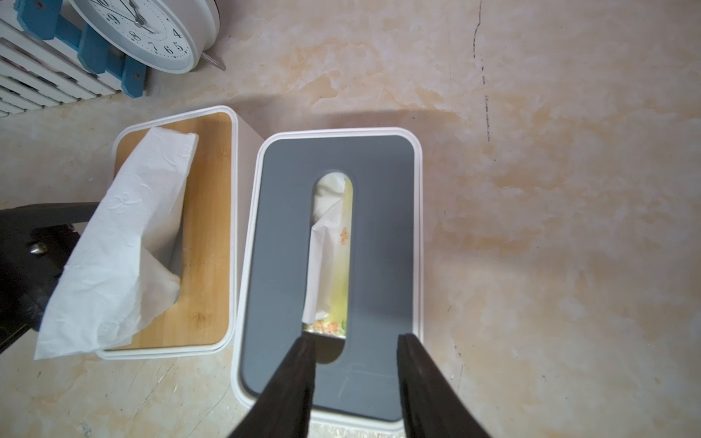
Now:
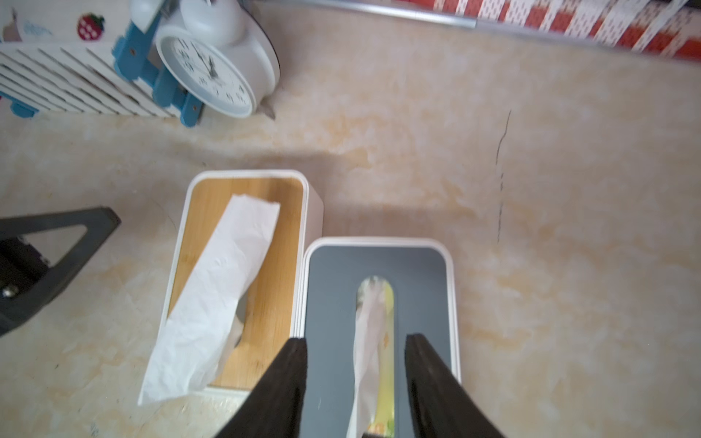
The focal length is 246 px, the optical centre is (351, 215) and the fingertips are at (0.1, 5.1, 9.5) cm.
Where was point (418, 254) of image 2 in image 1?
[381, 143]
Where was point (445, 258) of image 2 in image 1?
[414, 147]
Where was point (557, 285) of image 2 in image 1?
[563, 172]
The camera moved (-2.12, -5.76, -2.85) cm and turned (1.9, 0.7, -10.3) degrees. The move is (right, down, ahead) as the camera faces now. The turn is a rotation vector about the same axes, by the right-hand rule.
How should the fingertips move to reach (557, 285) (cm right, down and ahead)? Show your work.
Match in image 1: (563, 172)
Lens distortion: small, but non-square pixels can throw off triangulation
Depth ≈ 23.3 cm
Right of the camera ≈ 19.5 cm
Down from the camera ≈ 6.2 cm
From the fingertips = (right, down, depth) - fingertips = (19.5, 6.2, 23.3) - (0.1, 5.1, 9.5) = (19.4, 1.1, 13.8) cm
Would closing now pinch that exact spot? no
